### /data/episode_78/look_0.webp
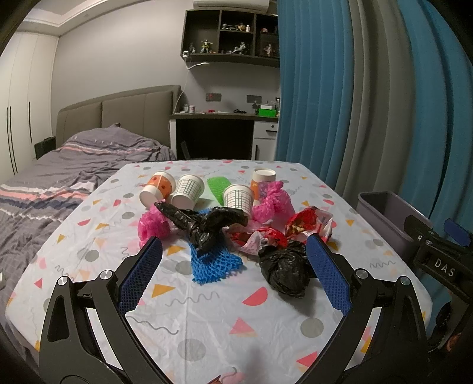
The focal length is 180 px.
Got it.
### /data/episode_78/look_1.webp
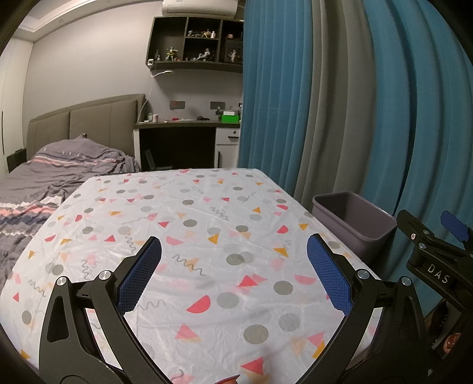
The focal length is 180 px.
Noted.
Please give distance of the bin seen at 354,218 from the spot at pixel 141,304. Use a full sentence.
A string stretched from the bin seen at 354,218 to the spot at pixel 141,304 would measure 65.8 cm.
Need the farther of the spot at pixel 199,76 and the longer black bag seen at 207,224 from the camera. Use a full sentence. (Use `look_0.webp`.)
Of the spot at pixel 199,76 and the longer black bag seen at 207,224, the one sitting further away is the spot at pixel 199,76.
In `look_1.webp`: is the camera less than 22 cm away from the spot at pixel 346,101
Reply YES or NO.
NO
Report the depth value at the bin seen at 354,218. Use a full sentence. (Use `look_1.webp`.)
The depth of the bin seen at 354,218 is 53.2 cm.
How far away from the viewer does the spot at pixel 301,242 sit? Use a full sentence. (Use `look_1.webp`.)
The camera is separated from the spot at pixel 301,242 by 35.6 cm.
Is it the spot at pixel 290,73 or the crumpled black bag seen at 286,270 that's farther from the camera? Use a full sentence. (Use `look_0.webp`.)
Of the spot at pixel 290,73 and the crumpled black bag seen at 286,270, the more distant from the viewpoint is the spot at pixel 290,73.
